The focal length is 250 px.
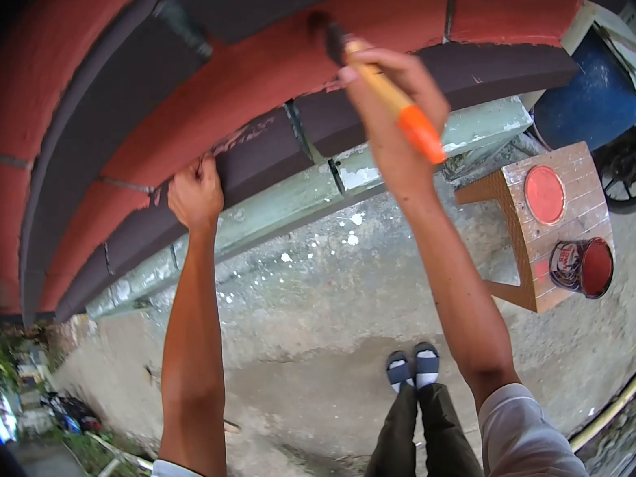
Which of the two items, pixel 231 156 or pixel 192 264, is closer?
pixel 192 264

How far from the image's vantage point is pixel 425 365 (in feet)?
3.03

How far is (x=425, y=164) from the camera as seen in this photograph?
0.643 feet

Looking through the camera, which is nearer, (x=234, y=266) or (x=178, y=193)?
(x=178, y=193)

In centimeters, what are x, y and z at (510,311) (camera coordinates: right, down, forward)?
(87.8, 33.7, 85.9)

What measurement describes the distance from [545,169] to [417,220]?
634 millimetres

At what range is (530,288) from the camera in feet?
1.69

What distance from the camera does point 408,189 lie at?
0.699ft

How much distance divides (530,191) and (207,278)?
78.2 centimetres

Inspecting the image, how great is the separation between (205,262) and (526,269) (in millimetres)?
776

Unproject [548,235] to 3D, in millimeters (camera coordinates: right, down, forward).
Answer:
(657, -11, 484)

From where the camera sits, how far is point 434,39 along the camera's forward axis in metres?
0.27

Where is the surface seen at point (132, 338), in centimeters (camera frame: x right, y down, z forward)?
(-147.7, 77.4, 145.0)

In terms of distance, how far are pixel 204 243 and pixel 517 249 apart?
778 mm

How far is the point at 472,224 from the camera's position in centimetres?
93.1

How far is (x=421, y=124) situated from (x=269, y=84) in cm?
25.5

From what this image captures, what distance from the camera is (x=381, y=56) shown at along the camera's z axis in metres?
0.16

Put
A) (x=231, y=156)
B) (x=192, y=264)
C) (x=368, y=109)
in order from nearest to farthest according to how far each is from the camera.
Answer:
(x=368, y=109) → (x=192, y=264) → (x=231, y=156)

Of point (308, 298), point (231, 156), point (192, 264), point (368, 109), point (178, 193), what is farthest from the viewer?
point (308, 298)

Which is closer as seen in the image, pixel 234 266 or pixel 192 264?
pixel 192 264

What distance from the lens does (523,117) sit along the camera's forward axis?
452 mm

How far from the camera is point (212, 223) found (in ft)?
1.19

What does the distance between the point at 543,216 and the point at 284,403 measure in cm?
144.8
